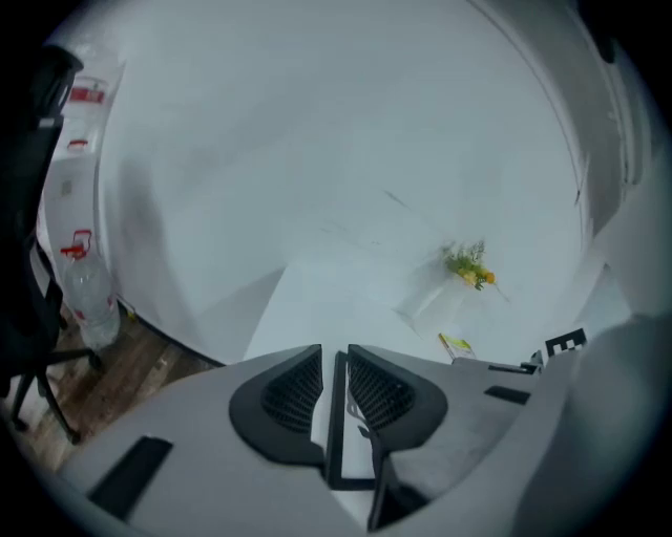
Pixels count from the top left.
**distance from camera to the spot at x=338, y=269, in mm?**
About 492 millimetres.

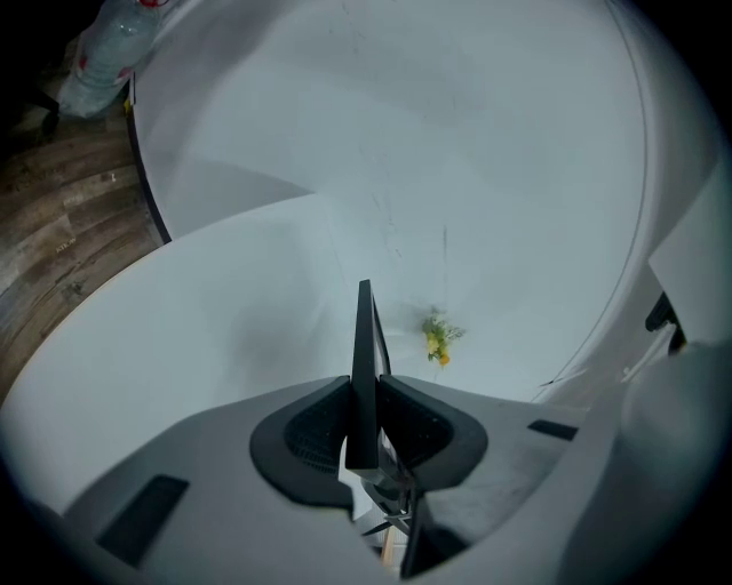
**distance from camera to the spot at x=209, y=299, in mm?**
About 122 millimetres.

